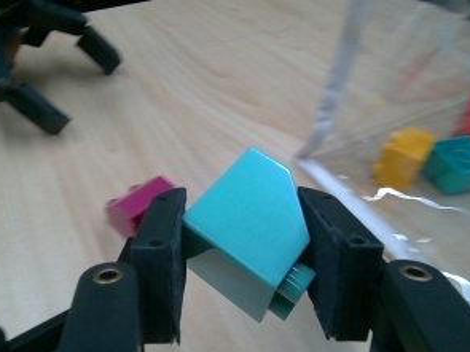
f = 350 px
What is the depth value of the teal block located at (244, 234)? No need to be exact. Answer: Depth: 4 in.
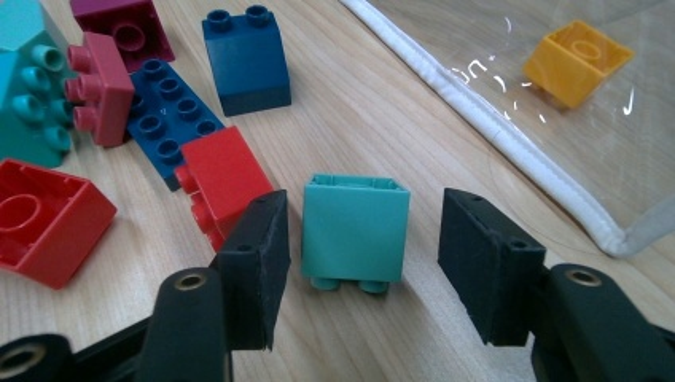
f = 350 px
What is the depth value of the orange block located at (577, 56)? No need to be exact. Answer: Depth: 6 in.
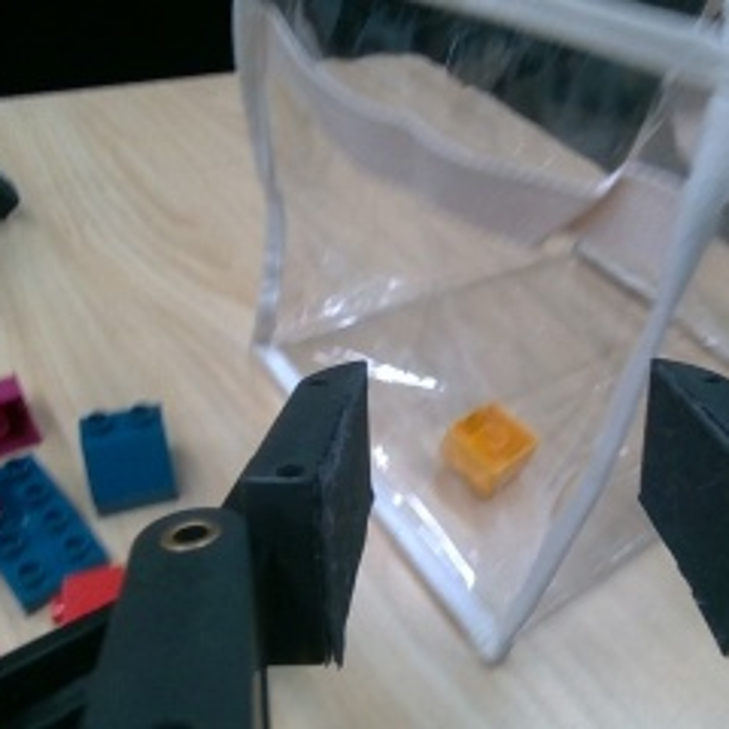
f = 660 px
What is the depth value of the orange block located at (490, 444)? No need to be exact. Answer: Depth: 12 in.
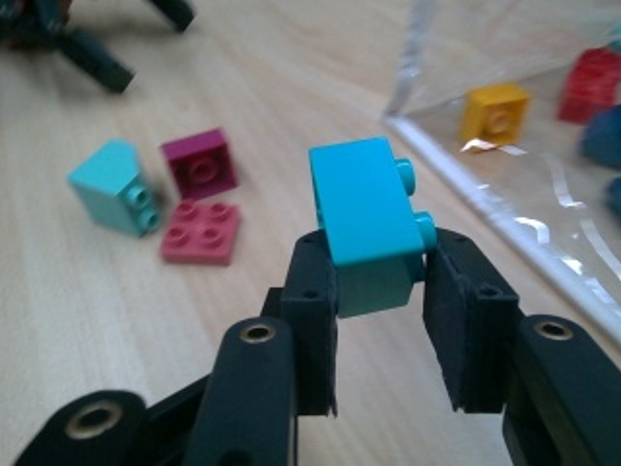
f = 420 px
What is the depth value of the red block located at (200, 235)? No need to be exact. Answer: Depth: 8 in.
